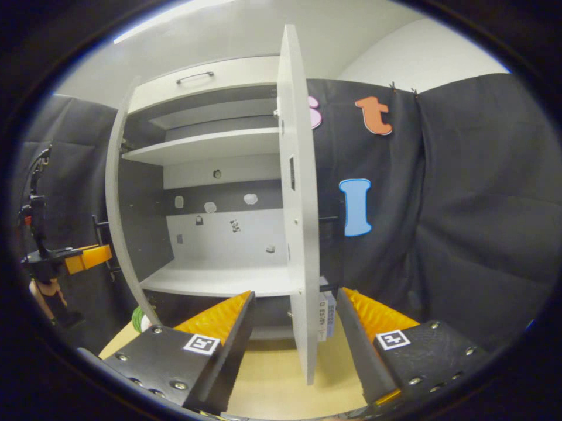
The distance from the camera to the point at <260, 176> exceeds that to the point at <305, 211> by 532 mm.
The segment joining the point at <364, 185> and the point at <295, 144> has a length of 842 mm.
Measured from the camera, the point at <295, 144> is 174 mm away.
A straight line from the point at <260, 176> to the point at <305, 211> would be 562 mm long.
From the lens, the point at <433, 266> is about 728 mm away.
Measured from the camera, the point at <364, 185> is 902 mm away.
